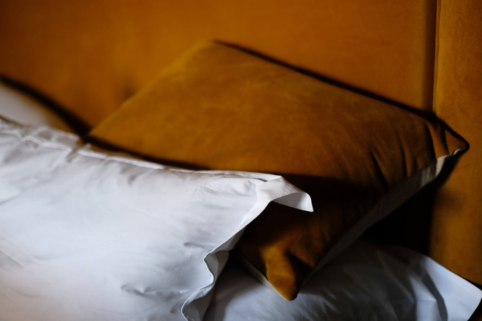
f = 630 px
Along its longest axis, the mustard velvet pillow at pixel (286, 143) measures 460 mm.
